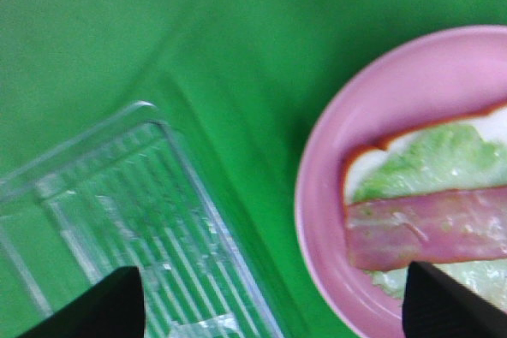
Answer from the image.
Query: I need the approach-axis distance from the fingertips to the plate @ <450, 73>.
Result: 16.3 centimetres
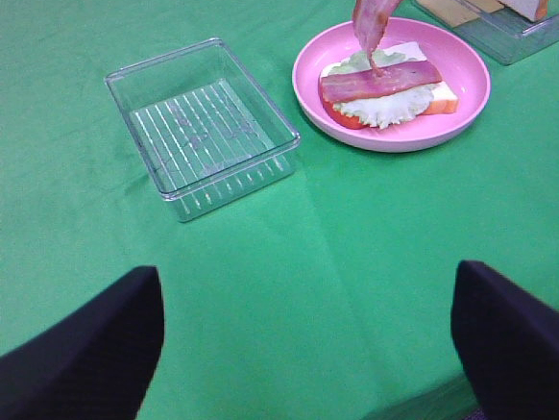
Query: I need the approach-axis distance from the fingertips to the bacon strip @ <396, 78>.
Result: 40.3 centimetres
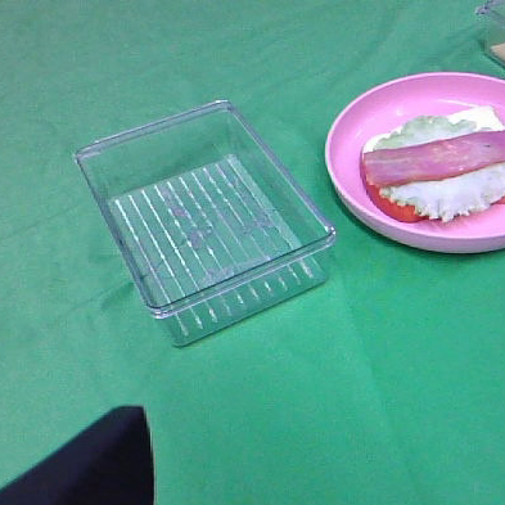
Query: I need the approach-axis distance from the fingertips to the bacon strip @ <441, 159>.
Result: 40.2 centimetres
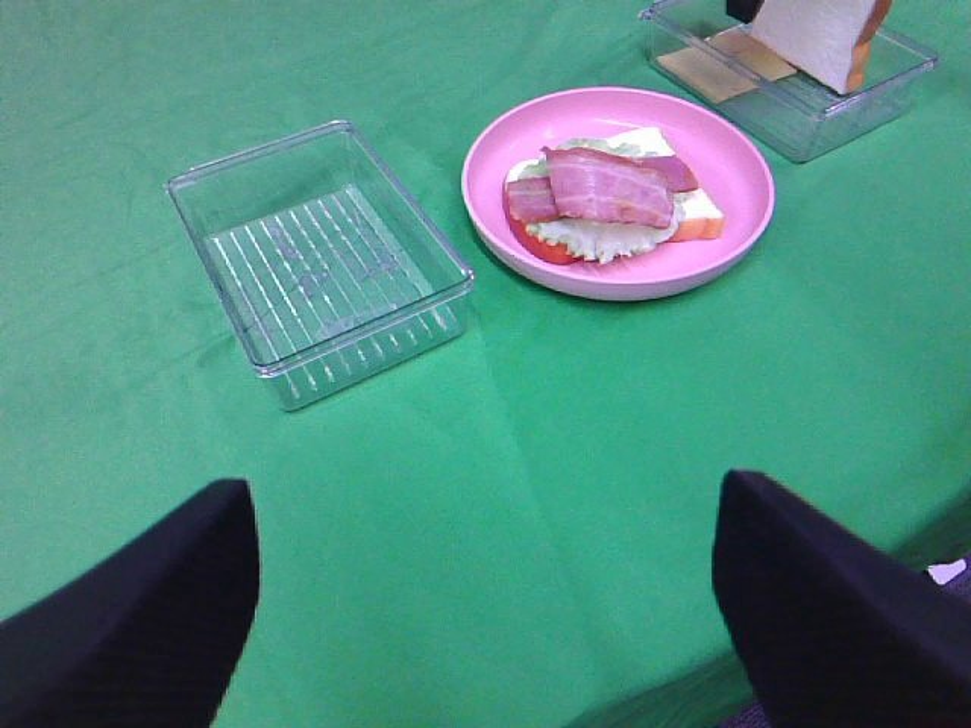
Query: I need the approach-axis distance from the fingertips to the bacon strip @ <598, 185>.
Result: 36.9 centimetres
